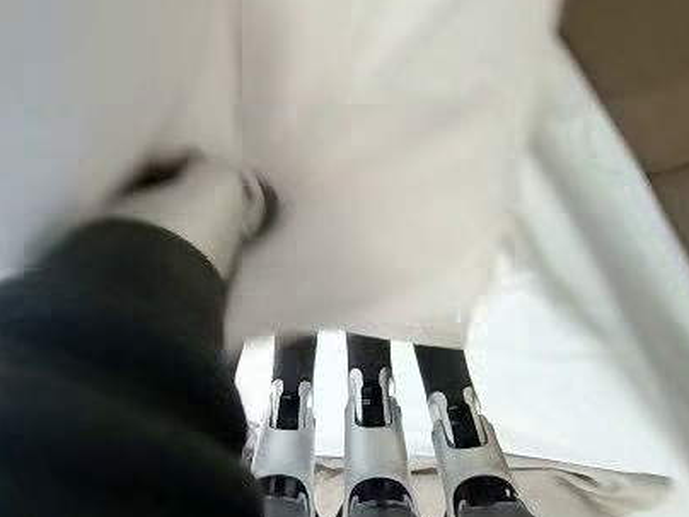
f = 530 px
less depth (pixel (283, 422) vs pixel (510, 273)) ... pixel (283, 422)
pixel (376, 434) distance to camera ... 4.3 inches
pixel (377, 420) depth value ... 4.5 inches
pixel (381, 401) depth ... 4.7 inches
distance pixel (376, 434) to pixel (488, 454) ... 0.9 inches
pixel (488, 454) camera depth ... 4.1 inches
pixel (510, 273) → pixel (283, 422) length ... 11.0 inches
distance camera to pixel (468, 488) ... 3.8 inches
